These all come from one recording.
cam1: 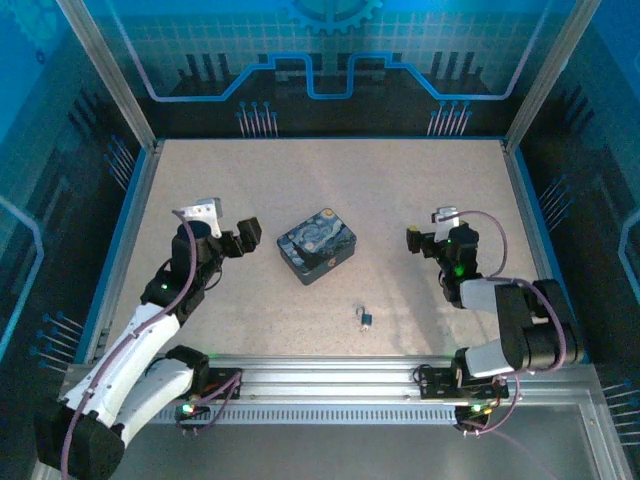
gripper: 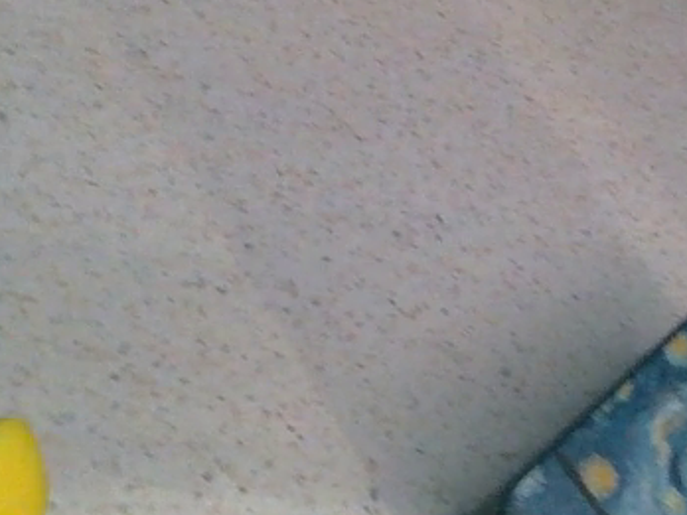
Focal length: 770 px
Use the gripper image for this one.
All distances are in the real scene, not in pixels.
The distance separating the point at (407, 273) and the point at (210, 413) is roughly 11.3 centimeters.
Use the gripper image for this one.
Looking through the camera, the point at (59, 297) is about 32.2 centimeters away.
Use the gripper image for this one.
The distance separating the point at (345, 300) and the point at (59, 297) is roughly 11.9 centimeters.
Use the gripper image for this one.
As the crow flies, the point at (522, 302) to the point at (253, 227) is 13.5 centimeters.
